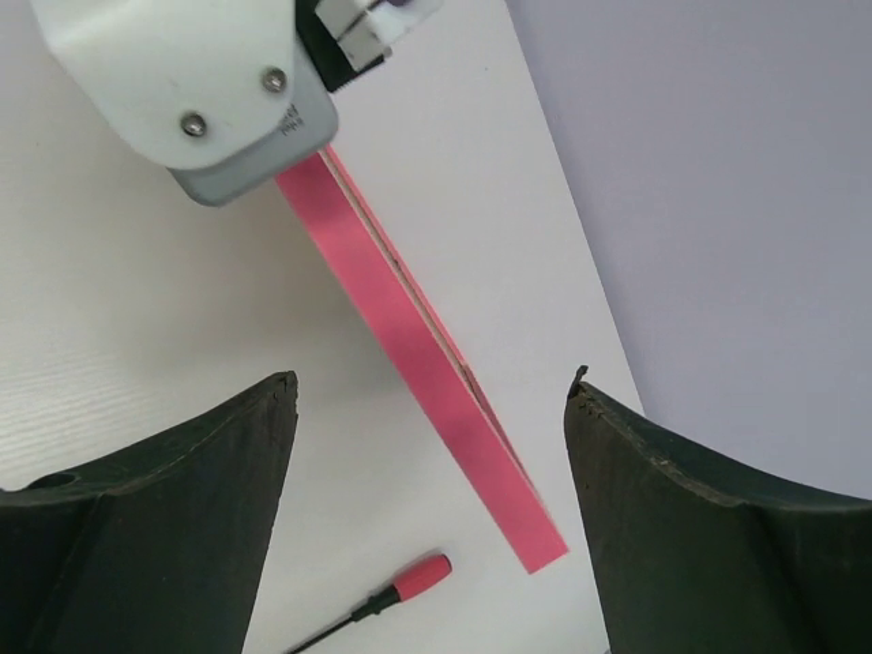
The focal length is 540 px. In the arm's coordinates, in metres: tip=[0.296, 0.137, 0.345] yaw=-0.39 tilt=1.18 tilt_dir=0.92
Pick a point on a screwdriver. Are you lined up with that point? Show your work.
Screwdriver: pixel (395, 596)
Where the gripper would land if lowered vertically: (214, 426)
Gap right in the picture ≈ 0.160 m
Gap up in the picture ≈ -0.140 m
Picture right, in the arm's axes = (cos(yaw), sin(yaw)) = (cos(-0.39), sin(-0.39)) = (0.925, -0.380)
Picture up, in the arm's axes = (-sin(yaw), cos(yaw)) = (0.380, 0.925)
Move = gap right * picture right + gap up * picture up = 0.160 * (0.925, -0.380) + (-0.140) * (0.380, 0.925) = (0.095, -0.190) m
New position = tip + move = (0.296, 0.137) + (0.095, -0.190) = (0.391, -0.053) m
Distance to move = sqrt(0.095^2 + (-0.190)^2) = 0.212 m
Lined up (within 0.02 m)? 0.212 >= 0.02, so no
